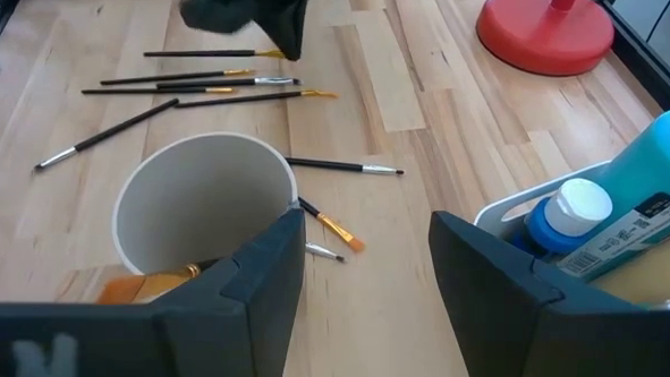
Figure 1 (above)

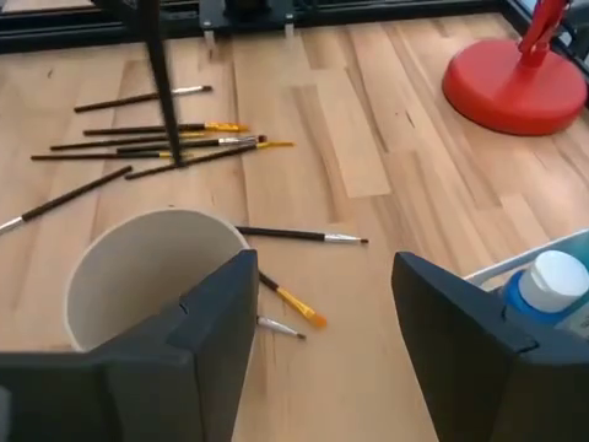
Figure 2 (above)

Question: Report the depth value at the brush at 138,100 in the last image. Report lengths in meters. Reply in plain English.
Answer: From where the picture was taken, the brush at 138,100 in the last image is about 0.451 metres away.

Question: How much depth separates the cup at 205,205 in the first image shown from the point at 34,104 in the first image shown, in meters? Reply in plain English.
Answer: The depth offset of the point at 34,104 in the first image shown relative to the cup at 205,205 in the first image shown is 0.146 metres.

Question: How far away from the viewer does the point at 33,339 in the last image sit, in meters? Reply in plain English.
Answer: The point at 33,339 in the last image is at a depth of 0.288 metres.

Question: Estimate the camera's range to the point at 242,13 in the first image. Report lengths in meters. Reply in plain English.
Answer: The point at 242,13 in the first image sits 0.269 metres from the camera.

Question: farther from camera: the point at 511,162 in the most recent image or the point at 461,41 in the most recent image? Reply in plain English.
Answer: Measured from the camera, the farther of the point at 511,162 in the most recent image and the point at 461,41 in the most recent image is the point at 461,41 in the most recent image.

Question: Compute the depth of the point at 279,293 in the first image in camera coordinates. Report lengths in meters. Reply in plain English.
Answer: Measured from the camera, the point at 279,293 in the first image is 0.077 metres away.

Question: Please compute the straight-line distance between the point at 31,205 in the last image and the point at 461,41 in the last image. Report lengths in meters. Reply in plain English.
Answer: Measured point to point, the point at 31,205 in the last image and the point at 461,41 in the last image are 0.539 metres apart.

